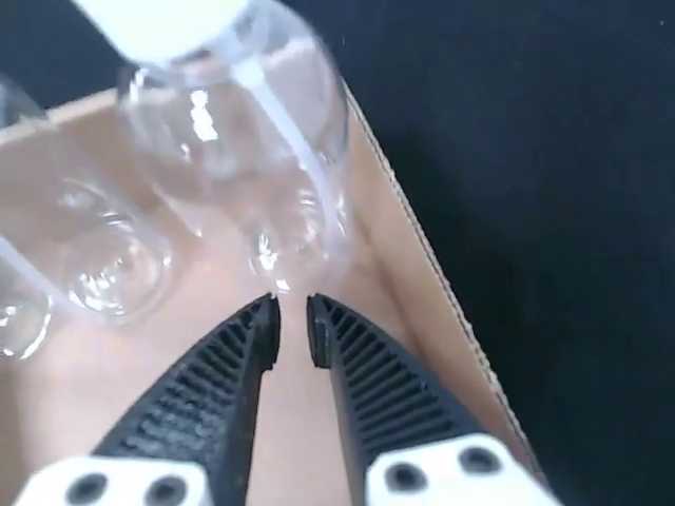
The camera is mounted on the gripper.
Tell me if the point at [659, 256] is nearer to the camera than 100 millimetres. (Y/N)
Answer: N
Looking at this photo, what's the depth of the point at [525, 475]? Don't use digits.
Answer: Seventy-three millimetres
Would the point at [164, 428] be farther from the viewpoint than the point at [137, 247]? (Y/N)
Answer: N
